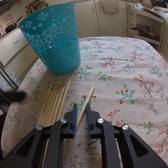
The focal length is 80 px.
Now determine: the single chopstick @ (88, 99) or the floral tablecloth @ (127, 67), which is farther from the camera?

The floral tablecloth.

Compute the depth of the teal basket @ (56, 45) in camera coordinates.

132 mm.

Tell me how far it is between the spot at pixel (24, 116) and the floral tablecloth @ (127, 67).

270 mm.

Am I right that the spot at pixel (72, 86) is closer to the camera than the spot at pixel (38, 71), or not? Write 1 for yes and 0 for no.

1

